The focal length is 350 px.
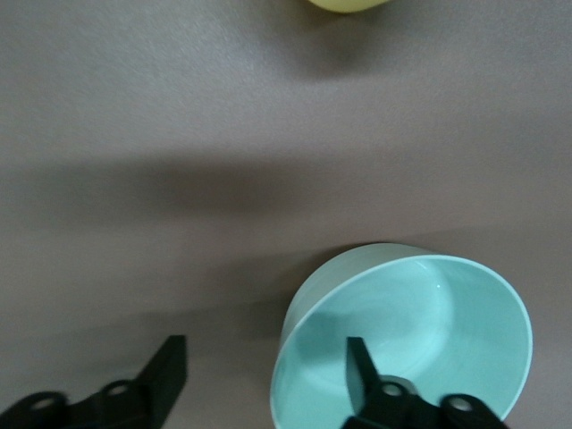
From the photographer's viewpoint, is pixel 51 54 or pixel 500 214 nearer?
pixel 51 54

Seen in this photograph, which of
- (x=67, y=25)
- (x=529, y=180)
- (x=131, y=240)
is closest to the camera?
(x=67, y=25)

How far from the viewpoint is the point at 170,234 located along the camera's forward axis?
0.164 metres

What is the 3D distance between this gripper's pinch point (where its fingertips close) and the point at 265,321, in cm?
2.2

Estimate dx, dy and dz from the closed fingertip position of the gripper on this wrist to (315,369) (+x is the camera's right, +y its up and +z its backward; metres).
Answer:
(0.026, -0.024, -0.033)

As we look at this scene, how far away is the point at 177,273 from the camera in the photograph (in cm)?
17.0

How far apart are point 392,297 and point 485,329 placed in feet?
0.158

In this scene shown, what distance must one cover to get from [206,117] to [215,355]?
0.406 feet

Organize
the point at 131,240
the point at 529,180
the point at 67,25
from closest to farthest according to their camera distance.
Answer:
the point at 67,25 < the point at 131,240 < the point at 529,180

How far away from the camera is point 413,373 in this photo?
8.18 inches

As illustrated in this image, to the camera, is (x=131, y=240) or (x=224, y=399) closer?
(x=131, y=240)

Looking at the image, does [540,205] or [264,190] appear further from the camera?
[540,205]

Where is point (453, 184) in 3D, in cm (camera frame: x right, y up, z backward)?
(8.5, 1.7, -17.7)

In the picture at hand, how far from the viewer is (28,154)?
0.145 m

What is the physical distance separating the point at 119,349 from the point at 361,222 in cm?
14.1

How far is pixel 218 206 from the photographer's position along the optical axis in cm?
16.3

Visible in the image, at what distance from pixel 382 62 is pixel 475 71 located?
4.6 cm

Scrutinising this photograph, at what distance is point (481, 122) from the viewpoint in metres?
0.169

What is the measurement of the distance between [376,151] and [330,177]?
2.6cm

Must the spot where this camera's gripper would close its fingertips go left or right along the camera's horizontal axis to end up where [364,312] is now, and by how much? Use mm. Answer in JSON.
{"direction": "right", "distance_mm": 52}

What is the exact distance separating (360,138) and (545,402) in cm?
22.9

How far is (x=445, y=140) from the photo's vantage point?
169 mm

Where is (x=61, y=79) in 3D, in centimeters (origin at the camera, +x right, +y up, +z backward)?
(-9.2, 5.6, -13.9)

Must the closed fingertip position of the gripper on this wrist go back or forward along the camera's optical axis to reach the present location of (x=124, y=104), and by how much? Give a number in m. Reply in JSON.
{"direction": "back", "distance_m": 0.020}

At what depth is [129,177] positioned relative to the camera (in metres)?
0.153

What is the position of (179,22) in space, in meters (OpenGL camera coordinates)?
(-0.044, 0.079, -0.138)

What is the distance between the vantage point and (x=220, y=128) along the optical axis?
0.501 feet
